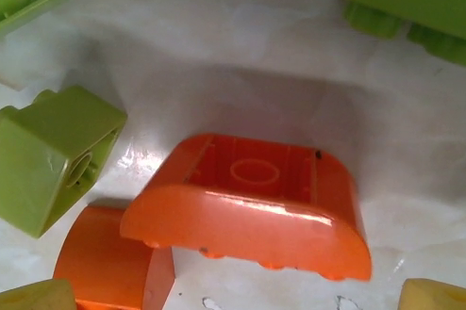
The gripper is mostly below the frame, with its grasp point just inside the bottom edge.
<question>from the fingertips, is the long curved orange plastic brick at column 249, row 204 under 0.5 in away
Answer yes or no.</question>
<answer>no</answer>
